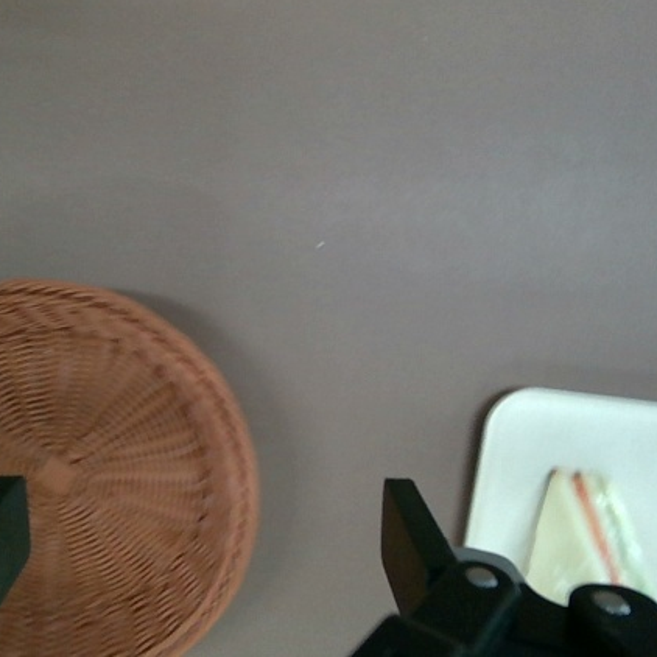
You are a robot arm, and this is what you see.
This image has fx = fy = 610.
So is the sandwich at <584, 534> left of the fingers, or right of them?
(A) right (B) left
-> (A)
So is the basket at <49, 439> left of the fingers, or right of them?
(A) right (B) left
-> (B)
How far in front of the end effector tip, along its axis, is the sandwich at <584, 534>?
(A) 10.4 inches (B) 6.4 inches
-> (A)
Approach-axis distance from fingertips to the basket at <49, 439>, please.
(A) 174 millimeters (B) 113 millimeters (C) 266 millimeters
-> (C)
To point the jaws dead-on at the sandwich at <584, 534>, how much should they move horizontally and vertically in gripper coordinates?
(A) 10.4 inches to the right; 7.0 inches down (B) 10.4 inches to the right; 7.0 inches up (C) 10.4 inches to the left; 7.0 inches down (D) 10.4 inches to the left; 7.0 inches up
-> (A)
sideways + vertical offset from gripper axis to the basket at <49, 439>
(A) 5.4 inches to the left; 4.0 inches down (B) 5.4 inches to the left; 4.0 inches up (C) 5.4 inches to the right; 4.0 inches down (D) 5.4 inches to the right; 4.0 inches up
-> (A)
